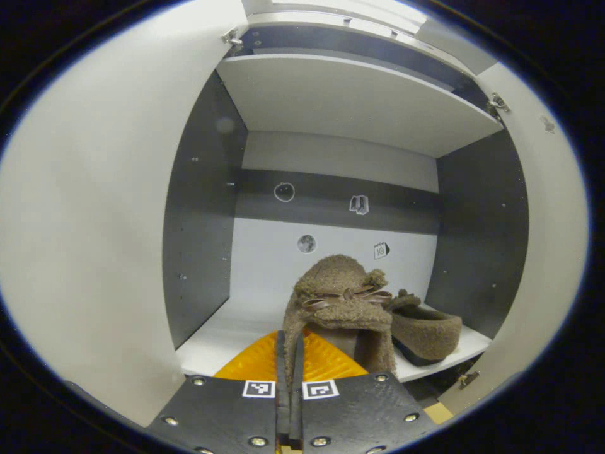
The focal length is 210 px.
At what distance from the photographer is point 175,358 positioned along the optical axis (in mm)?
173

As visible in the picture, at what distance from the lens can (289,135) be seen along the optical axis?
42.1 centimetres

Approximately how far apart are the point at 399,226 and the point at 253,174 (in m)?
0.361

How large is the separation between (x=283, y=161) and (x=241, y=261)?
0.269 meters

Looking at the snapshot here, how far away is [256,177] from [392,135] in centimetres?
32.4

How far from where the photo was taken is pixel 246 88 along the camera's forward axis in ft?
0.873

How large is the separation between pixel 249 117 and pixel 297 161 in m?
0.156

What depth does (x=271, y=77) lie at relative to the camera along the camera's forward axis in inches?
9.42

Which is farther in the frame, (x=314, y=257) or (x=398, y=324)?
(x=314, y=257)

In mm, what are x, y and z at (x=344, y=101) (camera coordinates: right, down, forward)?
(81, -255, 293)

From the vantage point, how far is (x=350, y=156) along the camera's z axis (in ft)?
1.380

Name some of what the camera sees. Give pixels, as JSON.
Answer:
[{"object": "brown slipper", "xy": [343, 302]}]

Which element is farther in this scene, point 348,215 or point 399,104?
point 348,215

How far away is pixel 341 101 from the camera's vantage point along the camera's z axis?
294 millimetres

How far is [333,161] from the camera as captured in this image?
419mm

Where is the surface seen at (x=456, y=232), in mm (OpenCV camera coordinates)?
(370, 13, 377)

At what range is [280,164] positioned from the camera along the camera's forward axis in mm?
419
